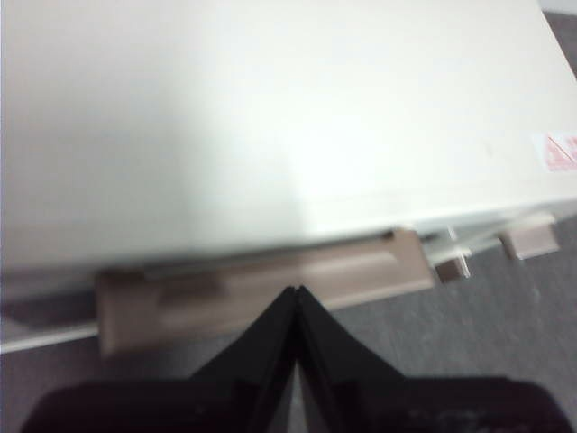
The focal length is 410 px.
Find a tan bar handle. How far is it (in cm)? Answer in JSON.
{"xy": [262, 292], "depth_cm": 15.8}
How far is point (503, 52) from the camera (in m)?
0.242
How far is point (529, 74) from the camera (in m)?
0.243
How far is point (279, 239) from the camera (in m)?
0.156
